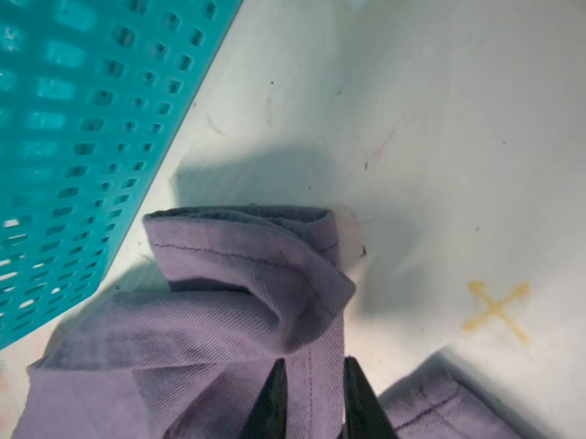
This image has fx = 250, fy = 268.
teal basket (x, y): (54, 152)
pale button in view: No.
